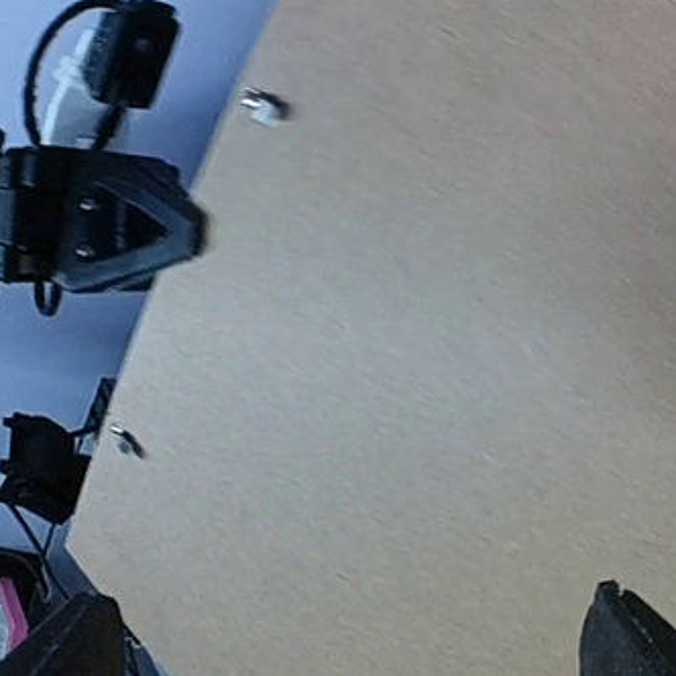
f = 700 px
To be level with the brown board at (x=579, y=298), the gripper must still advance 114 mm.
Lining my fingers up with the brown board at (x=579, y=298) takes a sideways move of 66 mm to the right.
